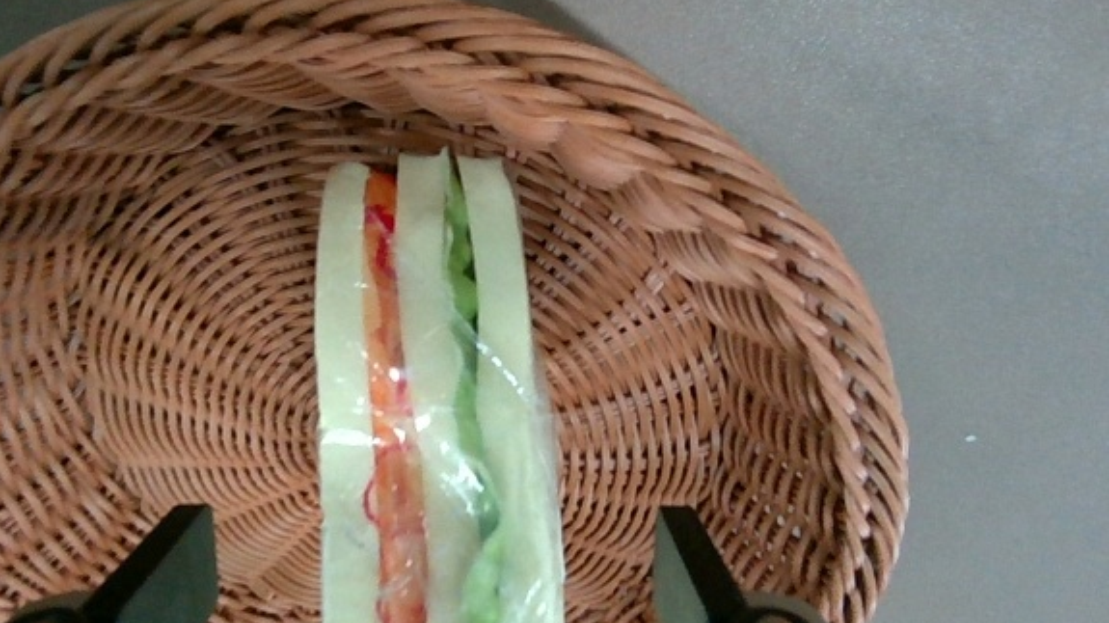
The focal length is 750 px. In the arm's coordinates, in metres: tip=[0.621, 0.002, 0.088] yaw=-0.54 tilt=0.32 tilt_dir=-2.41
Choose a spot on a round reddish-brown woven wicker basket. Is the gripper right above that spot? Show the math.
Round reddish-brown woven wicker basket: pixel (95, 236)
Where the gripper would land: (441, 515)
Gap right in the picture: about -0.119 m
Gap up in the picture: about 0.028 m
Picture right, in the arm's axes = (cos(yaw), sin(yaw)) = (cos(-0.54), sin(-0.54)) = (0.858, -0.514)
Picture up, in the arm's axes = (-sin(yaw), cos(yaw)) = (0.514, 0.858)
Move = gap right * picture right + gap up * picture up = -0.119 * (0.858, -0.514) + 0.028 * (0.514, 0.858) = (-0.088, 0.085) m
Target = tip + move = (0.621, 0.002) + (-0.088, 0.085) = (0.533, 0.087) m
Distance to move = sqrt((-0.088)^2 + 0.085^2) = 0.122 m
Lined up (within 0.02 m)? 0.122 >= 0.02, so no
